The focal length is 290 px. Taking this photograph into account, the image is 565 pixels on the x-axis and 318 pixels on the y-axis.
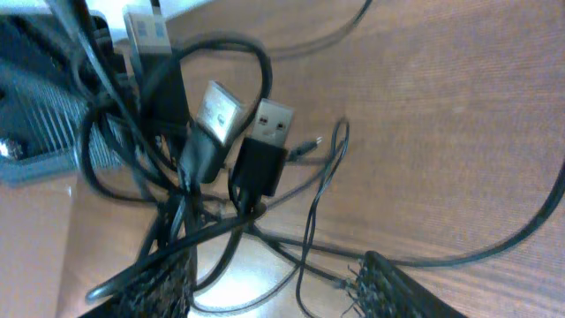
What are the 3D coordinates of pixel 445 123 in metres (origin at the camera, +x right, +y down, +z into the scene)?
(0.167, -0.035, 0.288)

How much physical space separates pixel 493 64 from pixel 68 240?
1.02 m

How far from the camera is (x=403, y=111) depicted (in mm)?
315

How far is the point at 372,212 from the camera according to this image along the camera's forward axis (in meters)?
0.32

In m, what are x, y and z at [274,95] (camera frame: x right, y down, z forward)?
(-0.009, -0.093, 0.428)

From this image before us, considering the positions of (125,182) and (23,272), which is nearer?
(125,182)

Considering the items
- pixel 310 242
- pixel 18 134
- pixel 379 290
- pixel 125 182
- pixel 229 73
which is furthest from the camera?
pixel 125 182

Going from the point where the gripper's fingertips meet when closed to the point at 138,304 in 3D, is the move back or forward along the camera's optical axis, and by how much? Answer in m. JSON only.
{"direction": "back", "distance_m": 0.035}

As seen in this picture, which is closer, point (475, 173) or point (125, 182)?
point (475, 173)

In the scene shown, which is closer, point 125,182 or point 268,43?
point 268,43

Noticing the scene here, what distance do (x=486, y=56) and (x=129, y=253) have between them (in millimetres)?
690

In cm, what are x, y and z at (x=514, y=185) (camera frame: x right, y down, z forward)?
(20.6, 2.4, 25.0)

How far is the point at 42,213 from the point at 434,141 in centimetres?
95.2

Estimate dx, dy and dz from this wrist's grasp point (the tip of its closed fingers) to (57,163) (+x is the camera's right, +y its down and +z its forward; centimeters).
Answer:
(-9.8, -3.2, 3.1)

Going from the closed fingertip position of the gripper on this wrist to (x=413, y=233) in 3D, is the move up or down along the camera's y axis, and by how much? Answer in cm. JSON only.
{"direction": "down", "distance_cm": 4.2}

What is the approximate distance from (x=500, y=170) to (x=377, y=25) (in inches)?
8.28

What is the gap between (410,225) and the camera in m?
0.29

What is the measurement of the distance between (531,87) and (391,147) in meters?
0.13

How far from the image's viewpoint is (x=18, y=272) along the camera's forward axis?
0.74 metres

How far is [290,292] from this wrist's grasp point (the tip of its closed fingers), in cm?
30.5

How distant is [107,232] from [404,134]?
0.69m

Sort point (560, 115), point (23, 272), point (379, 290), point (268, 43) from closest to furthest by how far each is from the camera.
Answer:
point (379, 290)
point (560, 115)
point (268, 43)
point (23, 272)

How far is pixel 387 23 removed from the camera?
0.34 m

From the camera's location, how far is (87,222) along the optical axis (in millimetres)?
749

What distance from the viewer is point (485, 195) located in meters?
0.26

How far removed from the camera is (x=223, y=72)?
1.652 ft

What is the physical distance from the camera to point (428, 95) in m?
0.30
